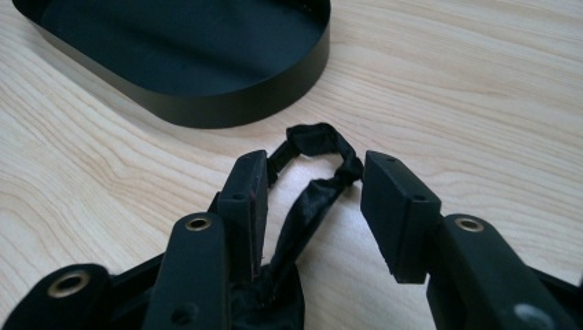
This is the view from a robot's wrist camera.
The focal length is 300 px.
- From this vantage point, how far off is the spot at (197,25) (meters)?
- Approx. 0.249 m
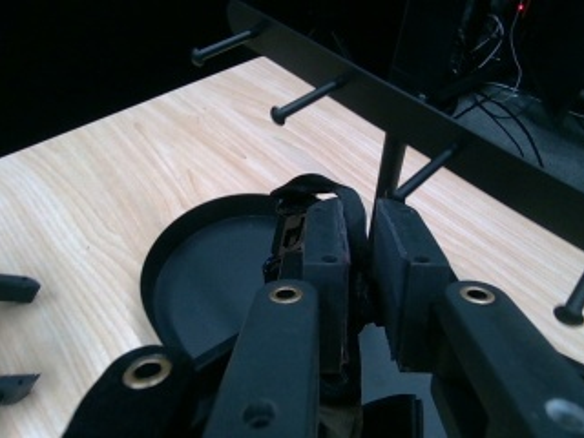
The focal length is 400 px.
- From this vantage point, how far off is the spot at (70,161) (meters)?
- Approx. 0.449 m
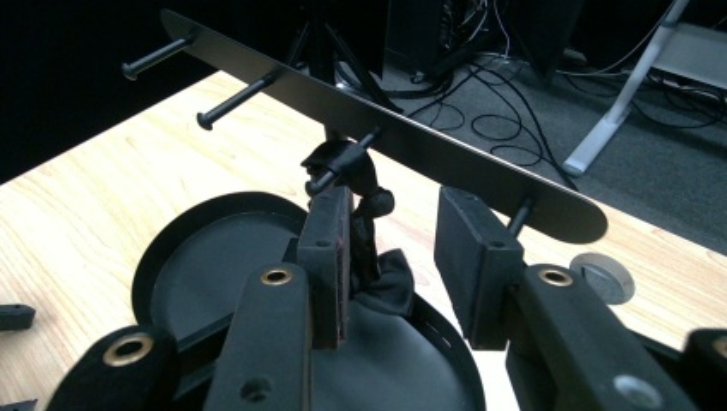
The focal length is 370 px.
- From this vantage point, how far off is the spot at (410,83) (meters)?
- Approx. 1.660 m
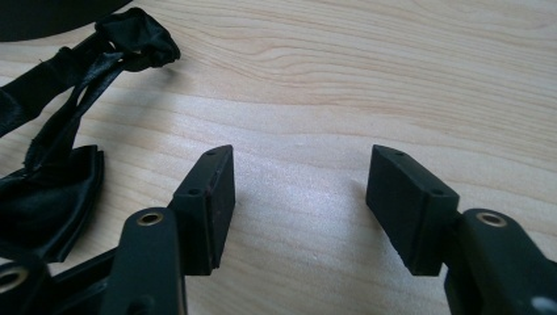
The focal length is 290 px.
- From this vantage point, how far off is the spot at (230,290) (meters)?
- Approx. 0.096 m
